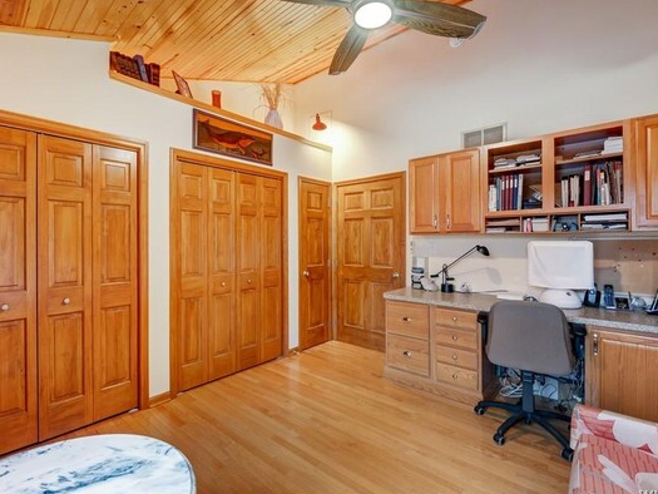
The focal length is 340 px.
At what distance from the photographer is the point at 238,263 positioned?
11.0ft

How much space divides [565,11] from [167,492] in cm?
404

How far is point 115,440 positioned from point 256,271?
2.38 metres

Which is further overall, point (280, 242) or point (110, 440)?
point (280, 242)

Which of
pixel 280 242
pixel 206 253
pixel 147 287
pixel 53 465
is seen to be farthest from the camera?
pixel 280 242

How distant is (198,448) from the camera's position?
2154 mm

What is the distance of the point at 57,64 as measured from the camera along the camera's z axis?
6.98 ft

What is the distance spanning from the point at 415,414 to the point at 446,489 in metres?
0.78

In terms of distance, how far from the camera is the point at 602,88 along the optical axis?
2695mm

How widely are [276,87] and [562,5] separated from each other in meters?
3.01

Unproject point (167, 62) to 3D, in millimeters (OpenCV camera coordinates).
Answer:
(-1691, -1928, 3395)

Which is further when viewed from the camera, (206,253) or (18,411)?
(206,253)

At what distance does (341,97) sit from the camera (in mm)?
4353

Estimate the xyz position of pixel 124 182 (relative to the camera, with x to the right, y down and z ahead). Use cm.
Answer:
(-158, -50, 250)

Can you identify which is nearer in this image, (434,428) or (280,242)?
(434,428)

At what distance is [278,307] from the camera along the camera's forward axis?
379 centimetres

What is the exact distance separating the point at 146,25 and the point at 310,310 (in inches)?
127

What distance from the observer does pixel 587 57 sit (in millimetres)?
2751

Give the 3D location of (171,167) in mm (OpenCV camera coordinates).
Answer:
(-1343, -676, 2770)

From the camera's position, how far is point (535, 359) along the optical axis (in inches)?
86.7

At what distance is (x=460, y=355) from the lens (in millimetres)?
2805

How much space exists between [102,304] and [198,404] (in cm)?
110

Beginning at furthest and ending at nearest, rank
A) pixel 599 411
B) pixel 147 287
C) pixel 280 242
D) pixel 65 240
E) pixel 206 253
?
pixel 280 242, pixel 206 253, pixel 147 287, pixel 65 240, pixel 599 411
